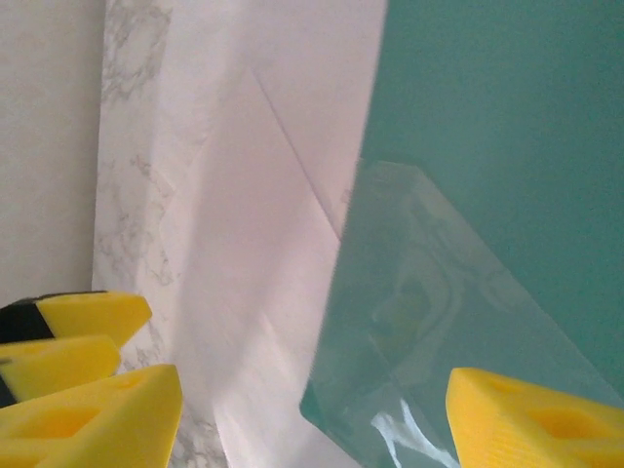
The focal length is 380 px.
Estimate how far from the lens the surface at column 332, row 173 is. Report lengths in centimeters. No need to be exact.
23 centimeters
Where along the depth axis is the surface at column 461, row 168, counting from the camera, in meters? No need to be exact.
0.17 meters
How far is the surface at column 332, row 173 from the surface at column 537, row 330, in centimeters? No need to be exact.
13 centimeters
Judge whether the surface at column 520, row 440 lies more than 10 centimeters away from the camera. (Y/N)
N
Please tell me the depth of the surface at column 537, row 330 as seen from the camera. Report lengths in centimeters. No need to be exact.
15 centimeters
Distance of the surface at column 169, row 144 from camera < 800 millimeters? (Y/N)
Y
